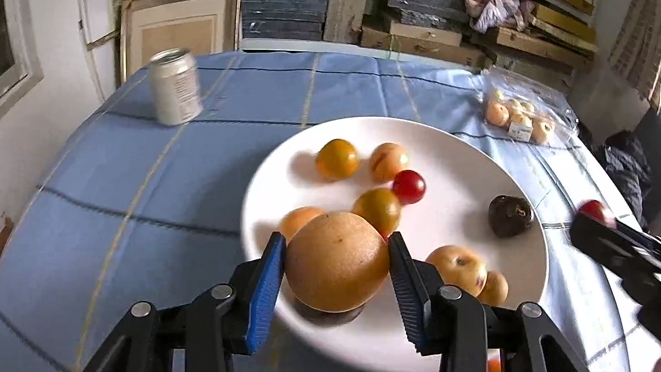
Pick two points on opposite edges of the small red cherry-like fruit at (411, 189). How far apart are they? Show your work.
Real size ≈ 3.1 cm
Endpoints: (398, 172), (419, 201)
Size in pixels = √((419 - 398)² + (201 - 172)²) = 36 px
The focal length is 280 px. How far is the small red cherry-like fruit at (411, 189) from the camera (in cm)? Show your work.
Depth = focal length × real size / size in pixels = 280 × 3.1 / 36 = 24.1 cm
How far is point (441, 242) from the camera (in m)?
0.224
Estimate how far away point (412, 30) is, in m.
1.127
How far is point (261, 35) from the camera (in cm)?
118.1
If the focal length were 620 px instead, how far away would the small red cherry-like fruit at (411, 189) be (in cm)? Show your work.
Depth = focal length × real size / size in pixels = 620 × 3.1 / 36 = 53.4 cm
